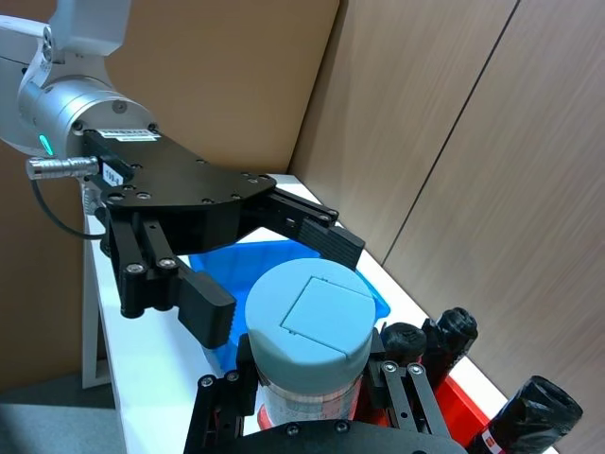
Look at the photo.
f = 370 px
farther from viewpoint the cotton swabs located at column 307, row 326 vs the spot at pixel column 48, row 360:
the spot at pixel column 48, row 360
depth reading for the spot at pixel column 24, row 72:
24.0 centimetres
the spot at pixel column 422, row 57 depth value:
63.8 centimetres
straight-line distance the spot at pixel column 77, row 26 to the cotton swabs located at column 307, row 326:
20.0 centimetres
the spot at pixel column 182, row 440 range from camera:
36.1 centimetres
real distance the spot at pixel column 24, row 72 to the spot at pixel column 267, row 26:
59.2 centimetres
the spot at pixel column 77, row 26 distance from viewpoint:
19.7 centimetres
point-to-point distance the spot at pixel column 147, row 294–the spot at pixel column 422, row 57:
65.8 centimetres
